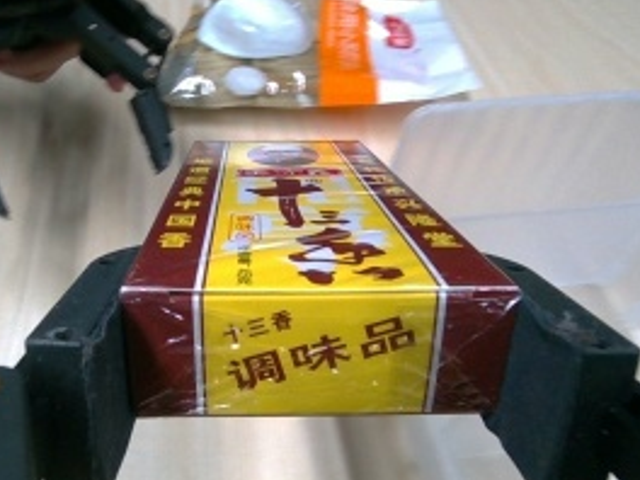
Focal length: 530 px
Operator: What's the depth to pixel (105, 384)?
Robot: approx. 2.7 inches
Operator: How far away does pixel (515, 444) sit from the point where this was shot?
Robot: approx. 3.3 inches
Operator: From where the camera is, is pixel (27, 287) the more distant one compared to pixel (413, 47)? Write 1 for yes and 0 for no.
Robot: 0
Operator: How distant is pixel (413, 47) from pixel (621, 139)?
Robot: approx. 7.1 inches
